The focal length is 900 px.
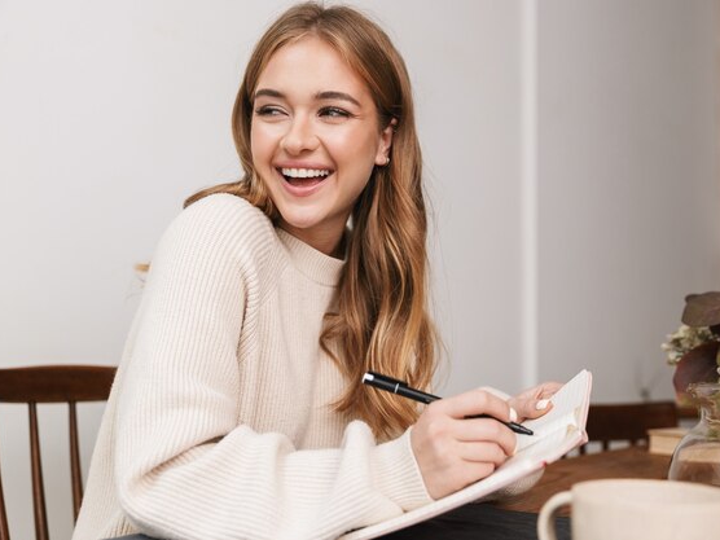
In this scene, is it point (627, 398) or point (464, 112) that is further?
point (627, 398)

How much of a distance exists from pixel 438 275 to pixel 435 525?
160cm

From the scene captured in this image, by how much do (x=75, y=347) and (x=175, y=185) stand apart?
15.5 inches

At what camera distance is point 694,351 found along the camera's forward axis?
127 centimetres

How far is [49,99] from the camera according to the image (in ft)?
5.48

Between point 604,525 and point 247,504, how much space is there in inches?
16.0

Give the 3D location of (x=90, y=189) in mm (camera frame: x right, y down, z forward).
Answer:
(-516, -153, 1720)

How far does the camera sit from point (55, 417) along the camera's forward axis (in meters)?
1.67

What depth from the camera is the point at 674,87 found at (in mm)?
3556

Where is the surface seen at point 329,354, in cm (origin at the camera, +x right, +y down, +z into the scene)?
(-4, 12, 130)

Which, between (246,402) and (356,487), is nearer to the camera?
(356,487)

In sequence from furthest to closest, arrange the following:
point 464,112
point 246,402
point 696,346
point 464,112 > point 696,346 > point 246,402

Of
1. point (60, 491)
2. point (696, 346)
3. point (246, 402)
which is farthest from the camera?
point (60, 491)

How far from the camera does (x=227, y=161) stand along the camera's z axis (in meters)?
1.95

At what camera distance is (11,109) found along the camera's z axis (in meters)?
1.62

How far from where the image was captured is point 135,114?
5.88ft

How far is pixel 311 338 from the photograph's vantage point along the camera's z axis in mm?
1271

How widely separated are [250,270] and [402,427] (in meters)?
0.38

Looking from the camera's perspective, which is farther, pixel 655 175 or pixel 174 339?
pixel 655 175

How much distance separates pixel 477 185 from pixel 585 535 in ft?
7.14

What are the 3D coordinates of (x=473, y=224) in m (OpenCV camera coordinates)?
(0.33, -0.13, 2.58)

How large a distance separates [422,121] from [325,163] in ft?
4.04

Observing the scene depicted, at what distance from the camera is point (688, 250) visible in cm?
362
